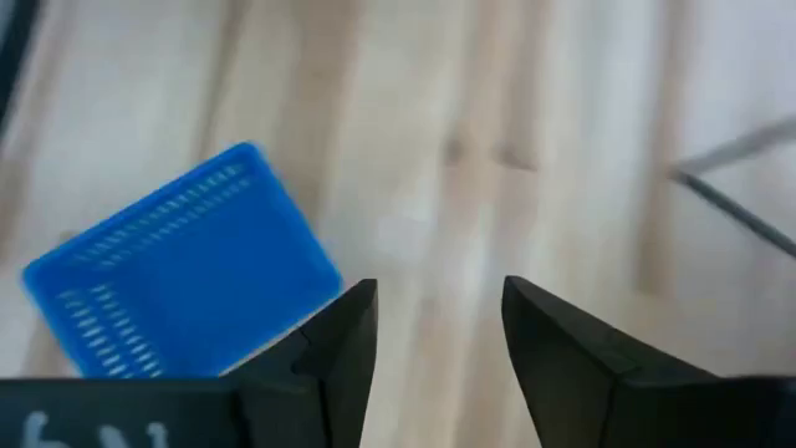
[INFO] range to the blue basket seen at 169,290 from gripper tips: 10.1 inches
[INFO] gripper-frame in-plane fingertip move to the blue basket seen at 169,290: left by 7.0 inches, down by 3.6 inches
